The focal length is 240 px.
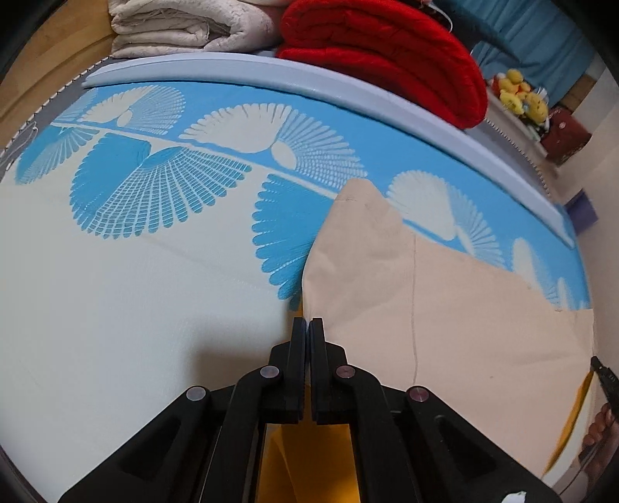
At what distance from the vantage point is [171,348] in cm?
16.2

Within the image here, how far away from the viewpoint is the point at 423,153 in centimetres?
38.3

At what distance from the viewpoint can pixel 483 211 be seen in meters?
0.364

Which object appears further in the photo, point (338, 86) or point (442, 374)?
point (338, 86)

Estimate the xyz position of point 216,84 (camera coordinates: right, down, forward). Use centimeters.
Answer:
(-17.4, -33.7, 33.5)

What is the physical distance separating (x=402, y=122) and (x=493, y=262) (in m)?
0.313

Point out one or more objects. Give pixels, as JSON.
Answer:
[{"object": "folded red blanket", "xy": [387, 53]}, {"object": "cream quilt", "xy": [185, 27]}]

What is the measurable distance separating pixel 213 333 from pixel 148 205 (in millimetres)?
153

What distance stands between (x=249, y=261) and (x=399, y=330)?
14.3 cm

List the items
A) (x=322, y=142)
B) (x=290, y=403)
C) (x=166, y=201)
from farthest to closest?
(x=322, y=142) > (x=166, y=201) > (x=290, y=403)

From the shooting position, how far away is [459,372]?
0.559ft

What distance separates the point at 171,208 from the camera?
0.699 feet

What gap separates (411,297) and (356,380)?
141 millimetres

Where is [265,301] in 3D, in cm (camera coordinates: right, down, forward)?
(-3.6, 3.3, 20.1)

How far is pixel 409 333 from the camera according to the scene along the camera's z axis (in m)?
0.178

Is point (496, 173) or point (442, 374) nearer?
point (442, 374)

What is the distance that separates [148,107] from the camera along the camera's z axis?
27.5 cm

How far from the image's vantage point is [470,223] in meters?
0.331
